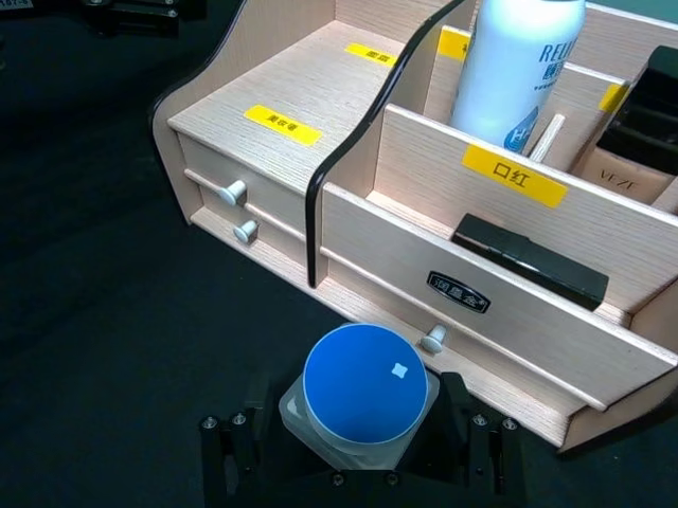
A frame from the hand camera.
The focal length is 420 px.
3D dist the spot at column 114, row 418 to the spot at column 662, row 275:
28cm
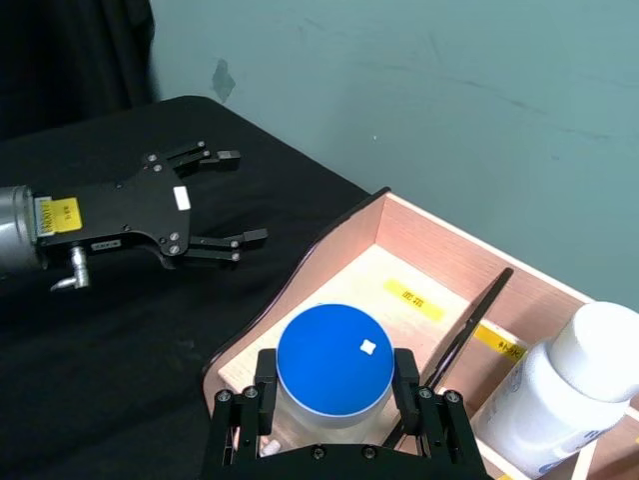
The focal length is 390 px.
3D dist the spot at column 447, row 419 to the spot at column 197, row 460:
22cm
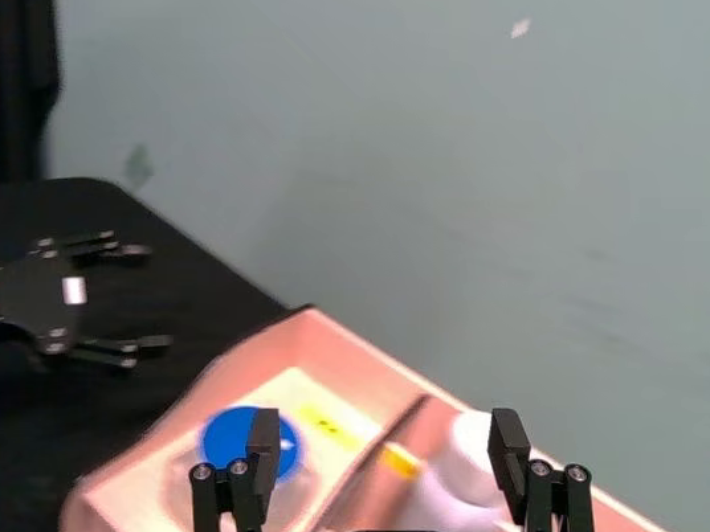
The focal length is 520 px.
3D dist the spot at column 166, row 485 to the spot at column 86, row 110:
72cm
